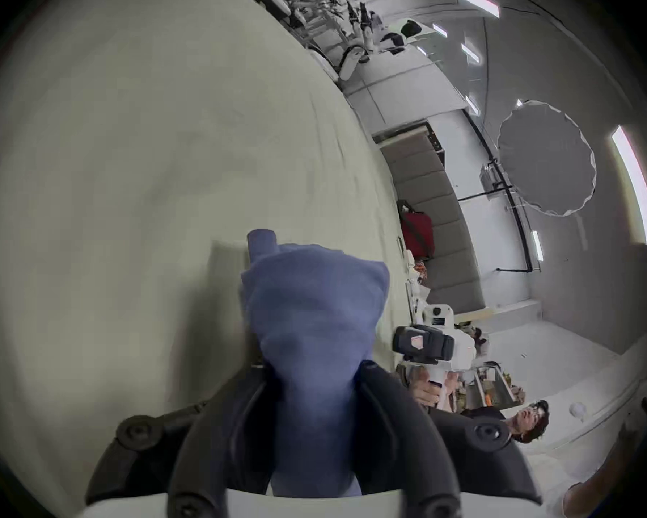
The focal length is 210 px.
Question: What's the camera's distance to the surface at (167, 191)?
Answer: 3.6 inches.

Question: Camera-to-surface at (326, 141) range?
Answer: 13.8 inches.

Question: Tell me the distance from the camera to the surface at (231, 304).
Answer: 4.5 inches.

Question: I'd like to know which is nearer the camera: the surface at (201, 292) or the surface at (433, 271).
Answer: The surface at (201, 292).

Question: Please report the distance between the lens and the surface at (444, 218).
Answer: 38.8 inches.

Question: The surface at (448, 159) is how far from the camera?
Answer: 217.2 inches.

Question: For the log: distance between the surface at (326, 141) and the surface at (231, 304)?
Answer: 13.7 inches.

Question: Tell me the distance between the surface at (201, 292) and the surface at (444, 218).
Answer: 46.0 inches.

